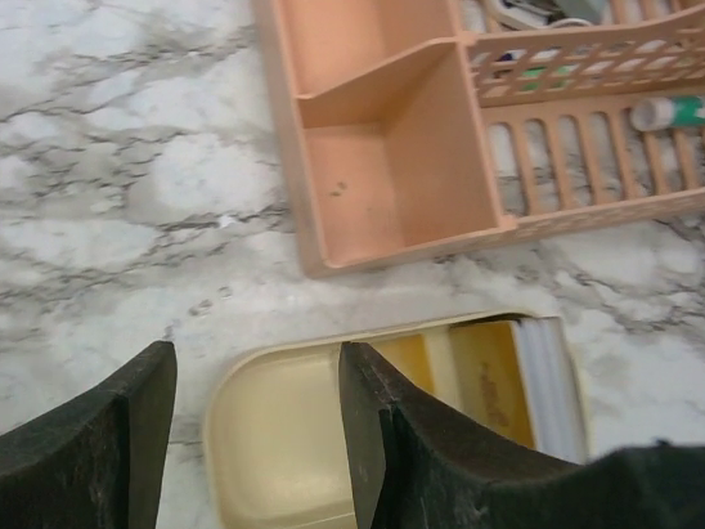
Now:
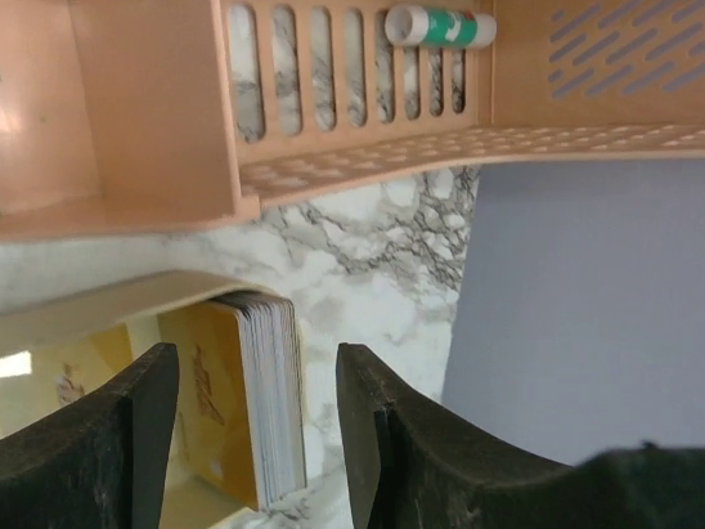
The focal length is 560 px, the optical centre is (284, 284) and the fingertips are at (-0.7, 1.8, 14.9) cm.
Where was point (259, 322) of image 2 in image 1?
[532, 336]
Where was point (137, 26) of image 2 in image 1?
[426, 137]
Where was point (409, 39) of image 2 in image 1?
[656, 124]
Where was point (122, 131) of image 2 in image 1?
[419, 205]
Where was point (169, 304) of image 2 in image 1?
[454, 318]
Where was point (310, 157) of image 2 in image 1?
[568, 217]
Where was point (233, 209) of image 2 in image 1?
[495, 223]
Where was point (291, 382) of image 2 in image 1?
[570, 407]
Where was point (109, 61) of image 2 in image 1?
[410, 164]
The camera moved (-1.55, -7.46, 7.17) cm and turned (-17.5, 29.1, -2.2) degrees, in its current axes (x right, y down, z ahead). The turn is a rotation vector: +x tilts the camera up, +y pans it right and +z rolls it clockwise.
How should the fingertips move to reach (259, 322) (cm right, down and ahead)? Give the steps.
Same point in image 1: (532, 336)
Lens distortion: small
With the camera's turn undone = (532, 336) rotated by (17.5, -29.1, 2.2) degrees = (234, 166)
Disparity in y = 166 - 322 = -156 px
Pixels from centre = 166 - 284 = -118 px
Depth = (focal length × move down - pixels from centre × move ahead) / disparity = (560 × (-7.46) - (-118) × 7.17) / (-156) = (-4177.6 - (-846.06)) / (-156) = -3331.54 / (-156) = 21.4 cm
Right of the camera = (x - centre x) × depth / focal length = (259 - 284) × 21.4 / 560 = -1.0 cm
Down from the camera = (y - centre y) × depth / focal length = (322 - 284) × 21.4 / 560 = 1.5 cm
From the fingertips = (right, down, depth) - fingertips = (-1.0, 1.5, 21.4) - (-0.7, 1.8, 14.9) = (-0.3, -0.3, 6.5) cm
If I closed now, would that point be between the fingertips? no
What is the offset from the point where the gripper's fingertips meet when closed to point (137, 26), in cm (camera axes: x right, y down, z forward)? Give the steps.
Same point in image 1: (426, 137)
Lens distortion: small
With the camera's turn undone = (426, 137) rotated by (17.5, -29.1, 2.2) degrees = (143, -71)
Disparity in y = -71 - 26 = -97 px
Pixels from centre = -71 - 284 = -355 px
Depth = (focal length × move down - pixels from centre × move ahead) / disparity = (560 × (-7.46) - (-355) × 7.17) / (-97) = (-4177.6 - (-2545.35)) / (-97) = -1632.25 / (-97) = 16.8 cm
Right of the camera = (x - centre x) × depth / focal length = (137 - 284) × 16.8 / 560 = -4.4 cm
Down from the camera = (y - centre y) × depth / focal length = (26 - 284) × 16.8 / 560 = -7.7 cm
From the fingertips = (right, down, depth) - fingertips = (-4.4, -7.7, 16.8) - (-0.7, 1.8, 14.9) = (-3.7, -9.5, 1.9) cm
If I closed now, would that point be between the fingertips? no
